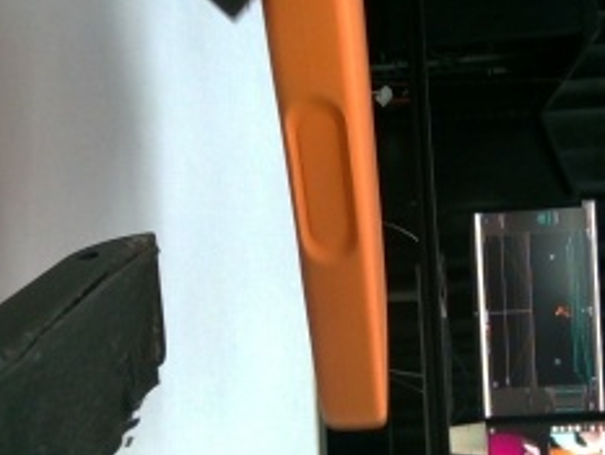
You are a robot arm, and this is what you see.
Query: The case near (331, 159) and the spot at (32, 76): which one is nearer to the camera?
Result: the case near (331, 159)
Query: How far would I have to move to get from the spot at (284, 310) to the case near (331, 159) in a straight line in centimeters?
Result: about 29.5 centimetres
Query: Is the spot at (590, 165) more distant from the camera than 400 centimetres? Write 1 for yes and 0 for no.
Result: 0
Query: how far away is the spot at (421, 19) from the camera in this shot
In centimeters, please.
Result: about 115.3 centimetres
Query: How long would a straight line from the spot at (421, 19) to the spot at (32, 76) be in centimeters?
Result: about 111.5 centimetres
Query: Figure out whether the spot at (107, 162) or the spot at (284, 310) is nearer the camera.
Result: the spot at (107, 162)
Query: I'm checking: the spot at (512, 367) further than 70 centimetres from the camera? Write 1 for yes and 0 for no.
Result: 1
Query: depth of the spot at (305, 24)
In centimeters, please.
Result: about 7.9 centimetres
